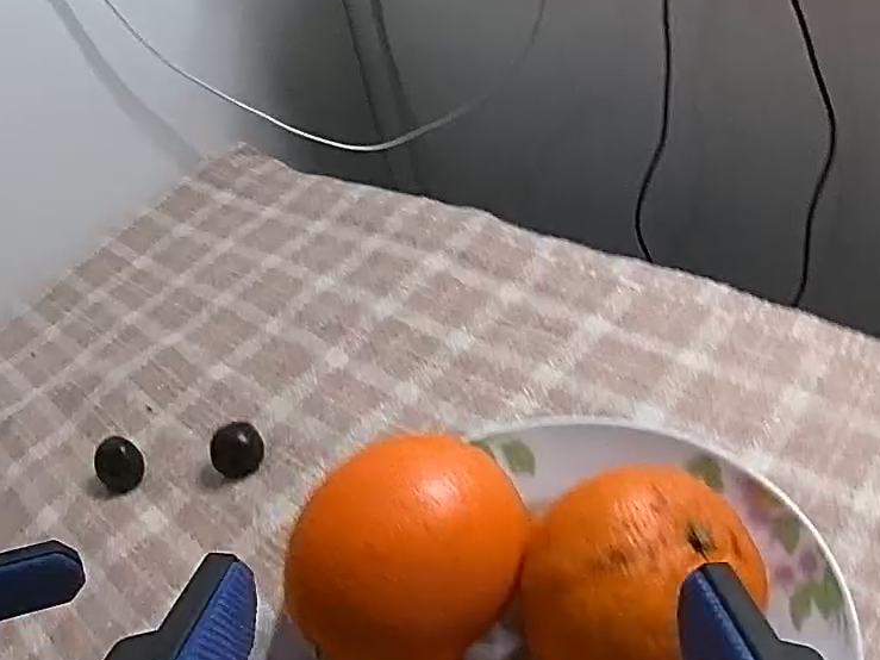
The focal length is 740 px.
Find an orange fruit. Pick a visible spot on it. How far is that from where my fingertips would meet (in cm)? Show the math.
Where the fingertips would meet: at (467, 583), depth: about 12.9 cm
Orange fruit: at (406, 545), depth: about 18.1 cm
Ahead = object depth - fingertip depth = 18.1 - 12.9 = 5.2 cm
Right of the fingertips: about -1.5 cm
Down from the fingertips: about 0.5 cm
Straight-line distance = sqrt(ahead^2 + right^2 + down^2) = sqrt(5.2^2 + (-1.5)^2 + 0.5^2) = 5.4 cm
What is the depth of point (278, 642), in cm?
21.1
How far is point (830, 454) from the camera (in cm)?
26.0
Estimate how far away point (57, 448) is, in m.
0.336
